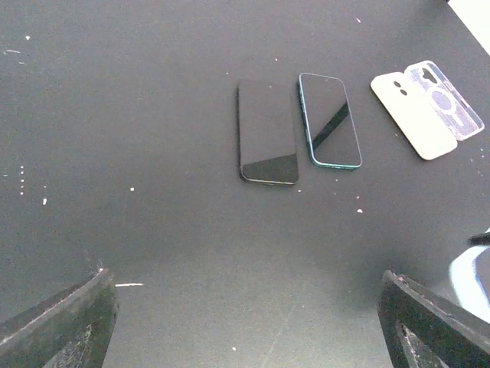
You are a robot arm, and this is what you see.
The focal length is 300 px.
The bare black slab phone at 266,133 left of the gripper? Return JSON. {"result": false}
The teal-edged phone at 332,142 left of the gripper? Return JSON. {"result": false}
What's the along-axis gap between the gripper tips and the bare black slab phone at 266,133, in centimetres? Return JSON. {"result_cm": 28.3}
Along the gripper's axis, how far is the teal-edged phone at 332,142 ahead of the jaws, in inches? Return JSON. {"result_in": 11.9}
